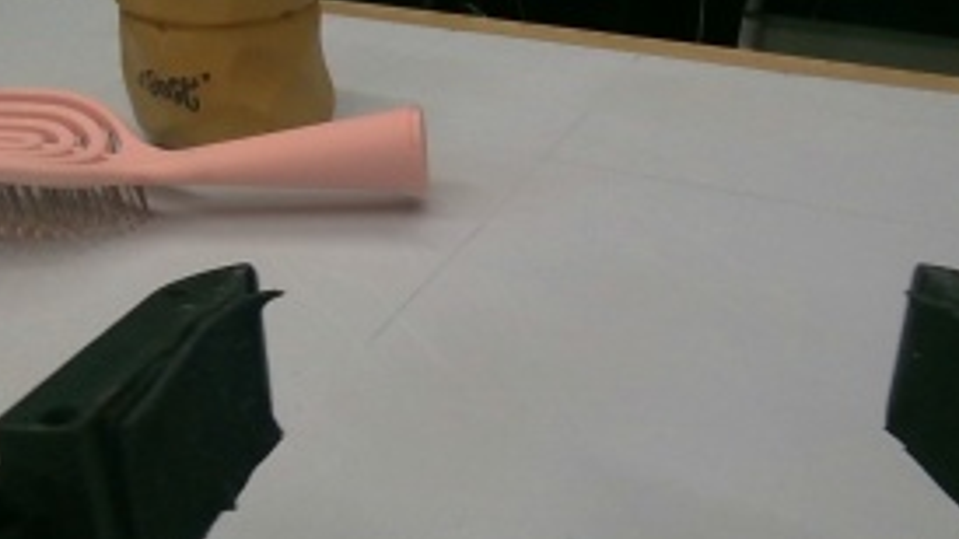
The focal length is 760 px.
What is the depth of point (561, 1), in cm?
183.8
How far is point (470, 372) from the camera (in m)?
0.206
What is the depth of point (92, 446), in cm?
6.1
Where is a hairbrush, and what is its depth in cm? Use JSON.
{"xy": [15, 162], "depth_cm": 24.7}
